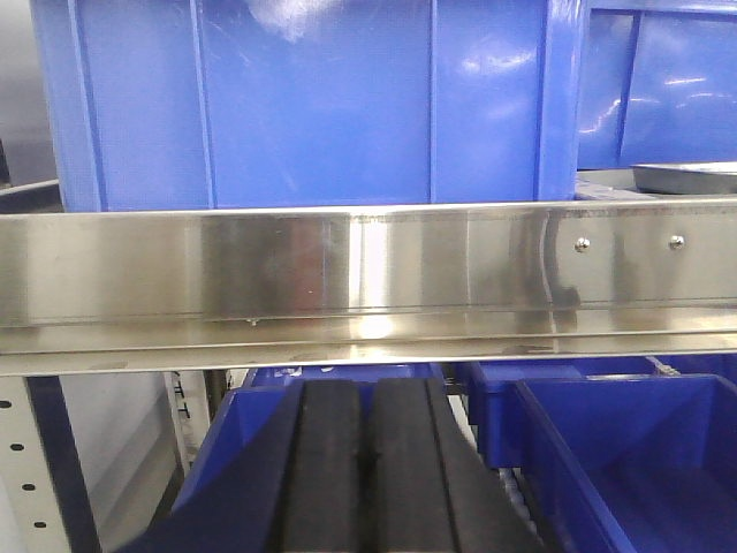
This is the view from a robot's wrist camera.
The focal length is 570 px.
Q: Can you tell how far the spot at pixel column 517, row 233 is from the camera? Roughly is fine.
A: 35 centimetres
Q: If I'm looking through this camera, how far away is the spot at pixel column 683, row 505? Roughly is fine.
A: 89 centimetres
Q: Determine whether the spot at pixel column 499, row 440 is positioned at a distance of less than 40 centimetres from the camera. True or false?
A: False
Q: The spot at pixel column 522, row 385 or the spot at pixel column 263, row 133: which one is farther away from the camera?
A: The spot at pixel column 522, row 385
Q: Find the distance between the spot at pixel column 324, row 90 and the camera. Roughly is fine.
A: 36 centimetres
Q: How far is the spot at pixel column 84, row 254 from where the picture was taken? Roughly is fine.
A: 34 centimetres
